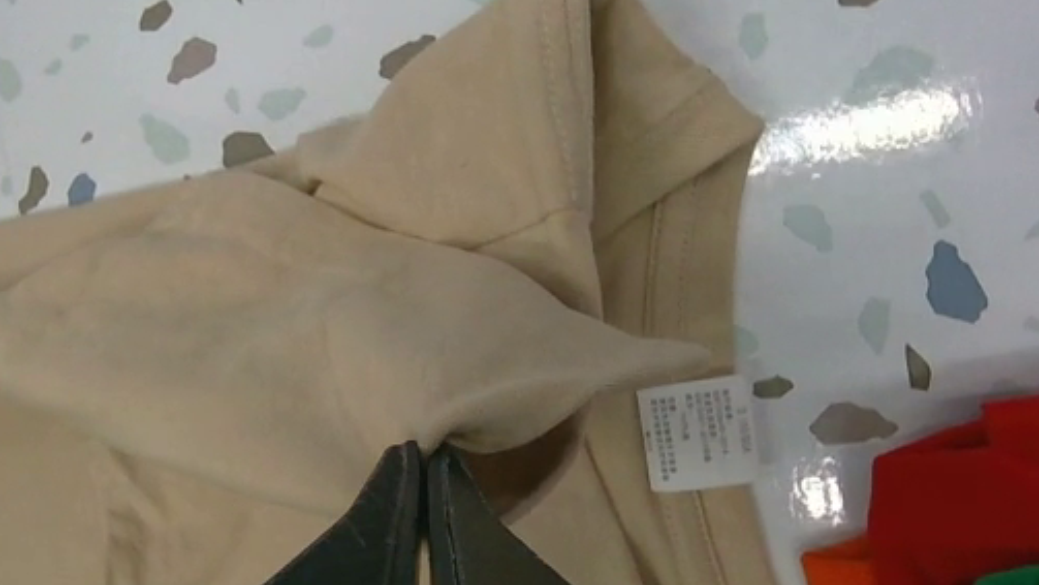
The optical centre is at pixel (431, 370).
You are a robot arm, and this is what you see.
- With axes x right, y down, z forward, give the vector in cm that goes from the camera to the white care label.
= (7.6, 1.6, 23.4)
